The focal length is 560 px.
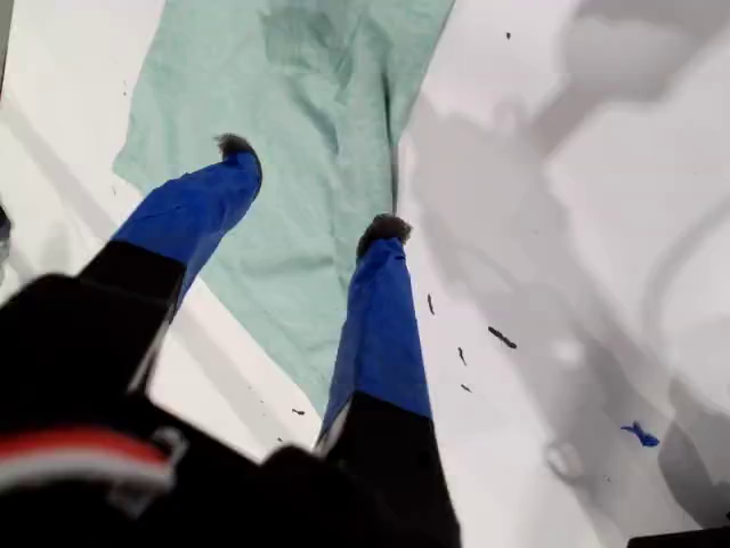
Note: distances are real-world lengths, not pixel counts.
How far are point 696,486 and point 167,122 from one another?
360 millimetres

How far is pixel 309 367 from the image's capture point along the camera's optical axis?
36.1 cm

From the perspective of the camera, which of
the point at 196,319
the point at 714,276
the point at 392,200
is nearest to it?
the point at 714,276

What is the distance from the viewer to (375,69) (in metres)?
0.271

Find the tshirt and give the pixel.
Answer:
(319, 103)

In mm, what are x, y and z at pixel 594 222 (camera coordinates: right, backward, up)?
(96, -233, 22)

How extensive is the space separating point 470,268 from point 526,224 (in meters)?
0.039

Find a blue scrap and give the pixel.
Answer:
(638, 434)

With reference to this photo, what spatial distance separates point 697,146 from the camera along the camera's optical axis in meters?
0.205

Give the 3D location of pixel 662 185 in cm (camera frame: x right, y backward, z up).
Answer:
(11.4, -21.5, 3.4)

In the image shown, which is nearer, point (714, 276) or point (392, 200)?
point (714, 276)

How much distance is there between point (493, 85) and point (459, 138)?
1.14 inches

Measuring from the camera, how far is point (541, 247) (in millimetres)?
252

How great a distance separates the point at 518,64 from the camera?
236 mm

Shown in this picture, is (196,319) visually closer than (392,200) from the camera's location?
No

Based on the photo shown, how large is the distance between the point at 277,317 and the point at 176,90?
0.162m

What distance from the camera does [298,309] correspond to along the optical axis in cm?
35.1

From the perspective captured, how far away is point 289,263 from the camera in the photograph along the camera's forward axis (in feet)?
1.129

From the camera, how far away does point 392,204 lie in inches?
11.69
